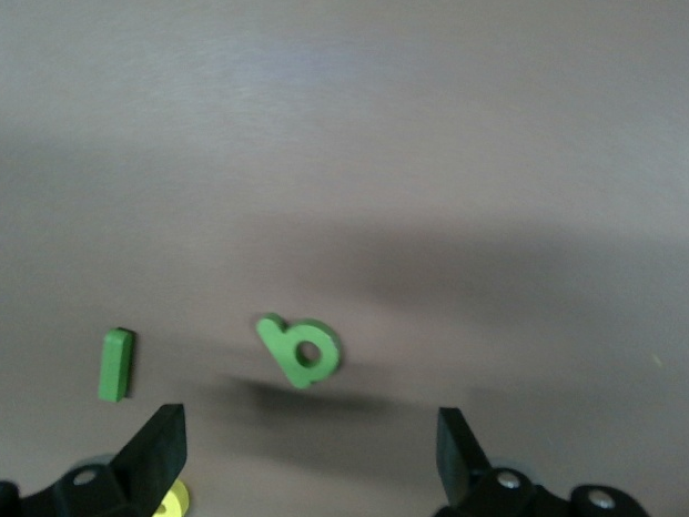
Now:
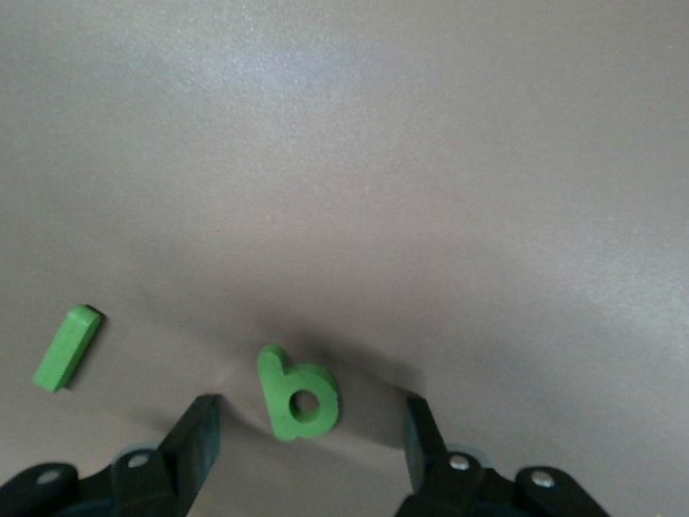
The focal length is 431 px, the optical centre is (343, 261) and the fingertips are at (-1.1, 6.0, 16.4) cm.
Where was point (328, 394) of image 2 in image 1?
[324, 338]
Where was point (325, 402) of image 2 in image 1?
[324, 345]
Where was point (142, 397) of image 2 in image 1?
[185, 385]
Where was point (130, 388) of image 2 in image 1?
[173, 381]
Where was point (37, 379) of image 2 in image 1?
[101, 395]
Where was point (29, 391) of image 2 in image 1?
[101, 406]
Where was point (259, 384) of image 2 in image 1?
[266, 347]
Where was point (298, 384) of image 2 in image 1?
[297, 338]
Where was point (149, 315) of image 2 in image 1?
[166, 320]
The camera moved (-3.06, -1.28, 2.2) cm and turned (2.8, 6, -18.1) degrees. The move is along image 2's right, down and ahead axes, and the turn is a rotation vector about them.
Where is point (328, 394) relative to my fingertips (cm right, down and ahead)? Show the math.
In image 1: (324, 338)
Lens distortion: small
Corrected for the turn = (324, 338) rotated by (-2.8, -6, 18.1) degrees = (252, 344)
Shift in x = 252 - 328 = -76 px
Pixels from centre = 252 - 343 = -91 px
Depth = (focal length · move right - pixels from centre · move ahead) / shift = (431 · (-3.06) - (-91) · 2.2) / (-76) = (-1318.86 - (-200.2)) / (-76) = -1118.66 / (-76) = 14.7 cm
Right of the camera = (x - centre x) · depth / focal length = (328 - 343) · 14.7 / 431 = -0.5 cm
Down from the camera = (y - centre y) · depth / focal length = (394 - 261) · 14.7 / 431 = 4.5 cm
From the fingertips = (right, down, depth) - fingertips = (-0.5, 4.5, 14.7) - (-1.1, 6.0, 16.4) = (0.6, -1.5, -1.7) cm
Would the fingertips close on that exact spot? maybe
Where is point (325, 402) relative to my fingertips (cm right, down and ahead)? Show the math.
In image 1: (324, 345)
Lens distortion: small
Corrected for the turn = (324, 345) rotated by (-2.8, -6, 18.1) degrees = (249, 351)
Shift in x = 249 - 325 = -76 px
Pixels from centre = 249 - 343 = -94 px
Depth = (focal length · move right - pixels from centre · move ahead) / shift = (431 · (-3.06) - (-94) · 2.2) / (-76) = (-1318.86 - (-206.8)) / (-76) = -1112.06 / (-76) = 14.6 cm
Right of the camera = (x - centre x) · depth / focal length = (325 - 343) · 14.6 / 431 = -0.6 cm
Down from the camera = (y - centre y) · depth / focal length = (402 - 261) · 14.6 / 431 = 4.8 cm
From the fingertips = (right, down, depth) - fingertips = (-0.6, 4.8, 14.6) - (-1.1, 6.0, 16.4) = (0.5, -1.2, -1.8) cm
Would the fingertips close on that exact spot? maybe
